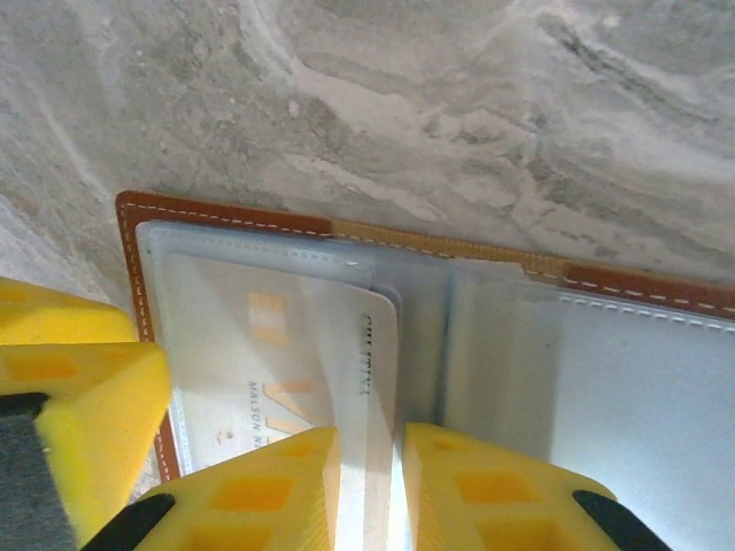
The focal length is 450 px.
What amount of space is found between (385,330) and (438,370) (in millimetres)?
12

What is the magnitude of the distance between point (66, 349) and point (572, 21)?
10.7 cm

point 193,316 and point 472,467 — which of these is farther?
point 193,316

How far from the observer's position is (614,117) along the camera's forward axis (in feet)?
0.21

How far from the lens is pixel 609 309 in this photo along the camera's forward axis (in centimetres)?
7.1

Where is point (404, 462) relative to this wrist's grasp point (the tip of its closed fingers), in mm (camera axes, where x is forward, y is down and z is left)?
(1, 4, -6)

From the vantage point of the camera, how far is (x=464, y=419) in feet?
0.28

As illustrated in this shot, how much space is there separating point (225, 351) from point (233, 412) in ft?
0.06

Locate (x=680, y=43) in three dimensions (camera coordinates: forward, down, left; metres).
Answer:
(0.058, -0.030, -0.040)

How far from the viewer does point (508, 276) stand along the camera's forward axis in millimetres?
75

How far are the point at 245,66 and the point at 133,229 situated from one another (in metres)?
0.05

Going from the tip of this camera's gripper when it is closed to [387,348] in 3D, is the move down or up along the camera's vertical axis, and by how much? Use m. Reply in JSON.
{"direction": "up", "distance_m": 0.022}

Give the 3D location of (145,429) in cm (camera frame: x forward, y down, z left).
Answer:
(9.8, 3.4, 4.9)

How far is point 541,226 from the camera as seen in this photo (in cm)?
7.3

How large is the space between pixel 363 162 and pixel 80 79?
78 millimetres

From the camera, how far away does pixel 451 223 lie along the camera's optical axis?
0.08 meters

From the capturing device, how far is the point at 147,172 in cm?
10.8

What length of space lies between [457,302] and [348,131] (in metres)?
0.04

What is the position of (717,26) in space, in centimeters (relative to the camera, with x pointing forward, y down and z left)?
(5.6, -3.1, -4.3)

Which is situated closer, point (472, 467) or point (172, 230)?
point (472, 467)

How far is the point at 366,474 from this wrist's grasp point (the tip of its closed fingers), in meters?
0.009

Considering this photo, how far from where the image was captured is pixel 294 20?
0.08m

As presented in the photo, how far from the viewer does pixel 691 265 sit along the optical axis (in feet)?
0.21

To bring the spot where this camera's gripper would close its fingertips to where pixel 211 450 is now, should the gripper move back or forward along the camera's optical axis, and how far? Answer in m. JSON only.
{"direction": "forward", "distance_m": 0.027}
